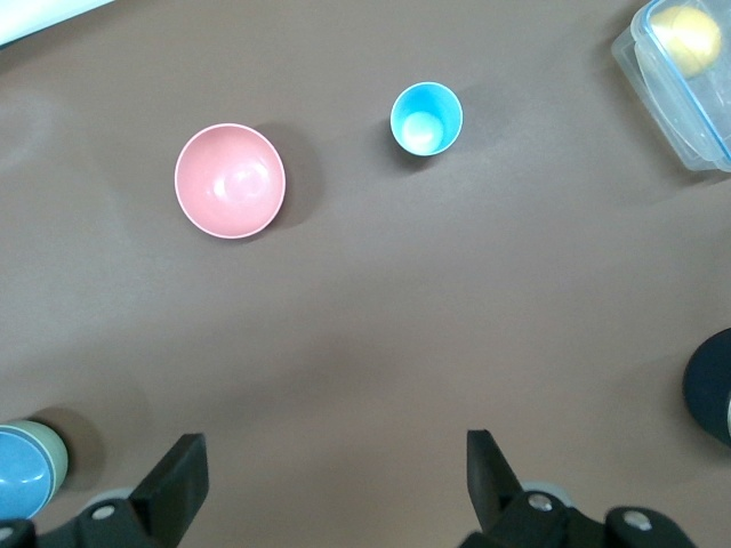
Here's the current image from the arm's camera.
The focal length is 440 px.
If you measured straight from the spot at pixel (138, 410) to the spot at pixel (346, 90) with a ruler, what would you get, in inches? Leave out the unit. 20.7
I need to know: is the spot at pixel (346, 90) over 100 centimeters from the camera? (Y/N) N
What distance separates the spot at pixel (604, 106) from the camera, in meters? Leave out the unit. 0.529
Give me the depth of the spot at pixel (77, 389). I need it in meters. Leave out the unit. 0.630
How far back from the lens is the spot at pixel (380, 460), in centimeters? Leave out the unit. 60.9
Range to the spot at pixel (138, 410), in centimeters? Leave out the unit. 62.7
